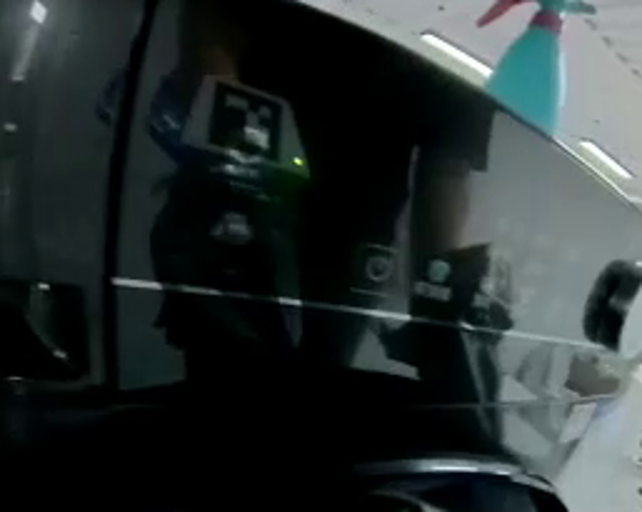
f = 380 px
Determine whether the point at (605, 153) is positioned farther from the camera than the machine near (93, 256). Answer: Yes.
